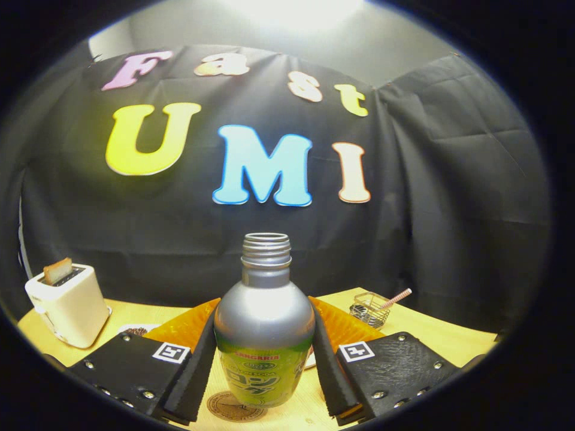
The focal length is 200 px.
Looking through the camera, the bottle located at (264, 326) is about 3.4 in away.
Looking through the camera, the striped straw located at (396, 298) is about 14.5 in away.
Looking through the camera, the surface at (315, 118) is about 28.2 in away.
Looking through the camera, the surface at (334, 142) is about 29.4 in away.
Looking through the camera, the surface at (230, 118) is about 22.7 in away.
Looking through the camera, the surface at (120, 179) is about 17.0 in away.
